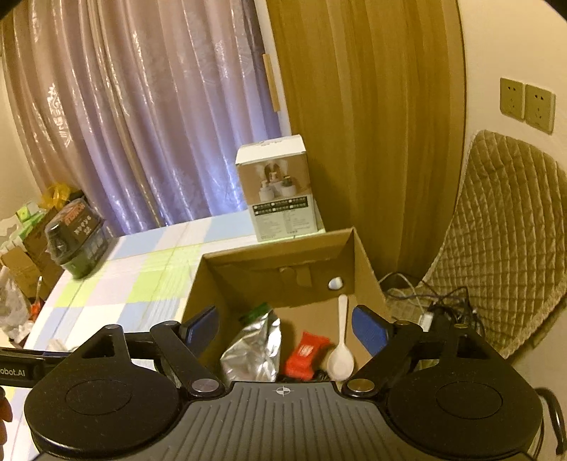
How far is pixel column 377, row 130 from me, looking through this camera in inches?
23.0
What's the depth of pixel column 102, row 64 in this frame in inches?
37.3
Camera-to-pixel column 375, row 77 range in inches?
19.8
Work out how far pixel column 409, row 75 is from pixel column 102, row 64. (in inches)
58.8
